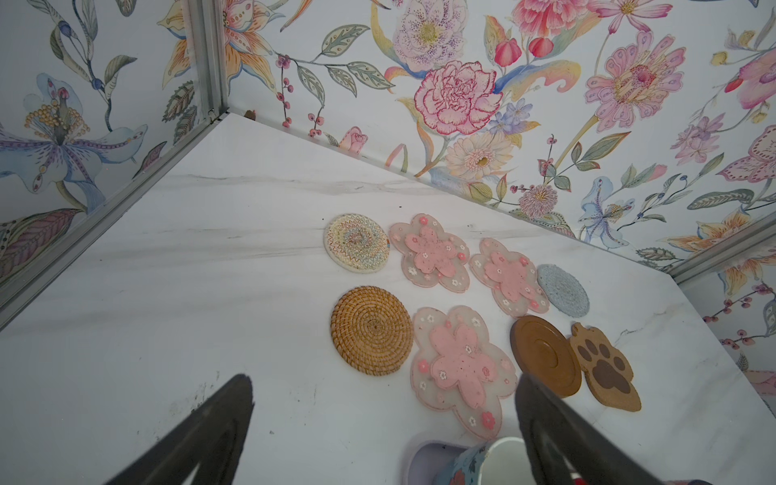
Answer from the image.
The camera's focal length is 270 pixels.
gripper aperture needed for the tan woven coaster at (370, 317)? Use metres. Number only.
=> 0.106
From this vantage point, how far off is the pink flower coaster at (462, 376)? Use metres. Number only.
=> 0.344
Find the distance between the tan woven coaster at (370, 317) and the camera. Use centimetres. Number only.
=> 35.1
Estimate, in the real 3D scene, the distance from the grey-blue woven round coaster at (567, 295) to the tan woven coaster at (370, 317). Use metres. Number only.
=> 0.391
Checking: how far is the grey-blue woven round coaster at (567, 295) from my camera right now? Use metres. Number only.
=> 0.507
